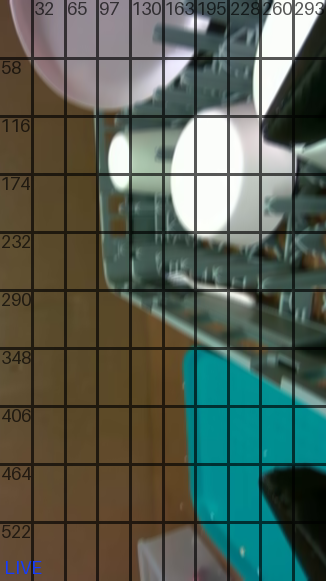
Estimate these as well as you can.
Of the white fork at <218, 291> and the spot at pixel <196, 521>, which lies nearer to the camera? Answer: The white fork at <218, 291>.
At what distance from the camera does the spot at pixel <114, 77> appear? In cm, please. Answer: 35.5cm.
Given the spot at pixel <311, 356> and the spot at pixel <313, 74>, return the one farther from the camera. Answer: The spot at pixel <311, 356>.
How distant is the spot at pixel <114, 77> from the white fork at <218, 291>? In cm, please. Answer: 24.5cm.
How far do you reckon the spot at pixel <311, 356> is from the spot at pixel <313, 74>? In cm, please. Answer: 21.3cm.
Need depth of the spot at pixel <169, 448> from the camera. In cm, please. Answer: 63.9cm.
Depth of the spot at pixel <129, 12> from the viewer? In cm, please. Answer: 32.3cm.
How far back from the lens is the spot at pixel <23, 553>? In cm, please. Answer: 62.9cm.
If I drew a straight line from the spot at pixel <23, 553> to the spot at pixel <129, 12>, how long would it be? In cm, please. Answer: 86.2cm.
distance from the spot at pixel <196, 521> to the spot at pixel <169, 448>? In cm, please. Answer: 12.7cm.
